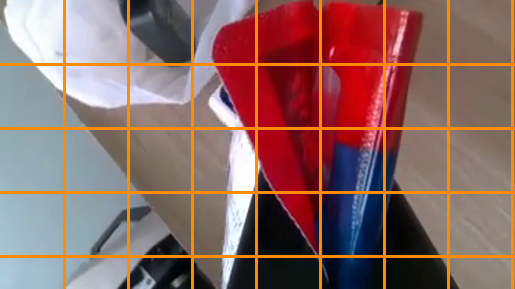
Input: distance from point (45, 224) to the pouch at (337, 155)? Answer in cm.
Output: I get 149.7 centimeters.
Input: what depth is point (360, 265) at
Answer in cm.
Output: Roughly 6.8 centimeters from the viewpoint.
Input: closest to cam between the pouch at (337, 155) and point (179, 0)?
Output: The pouch at (337, 155).
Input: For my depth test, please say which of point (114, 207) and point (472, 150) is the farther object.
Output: Point (114, 207), it's more distant.
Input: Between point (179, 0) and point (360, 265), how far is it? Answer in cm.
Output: Somewhere around 51.5 centimeters.
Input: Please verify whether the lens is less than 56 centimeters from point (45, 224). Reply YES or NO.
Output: NO
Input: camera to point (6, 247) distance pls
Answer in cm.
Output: I'd estimate 140.7 centimeters.
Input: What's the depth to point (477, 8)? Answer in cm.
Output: Close to 43.6 centimeters.
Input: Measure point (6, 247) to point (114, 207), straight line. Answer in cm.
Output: I get 38.4 centimeters.
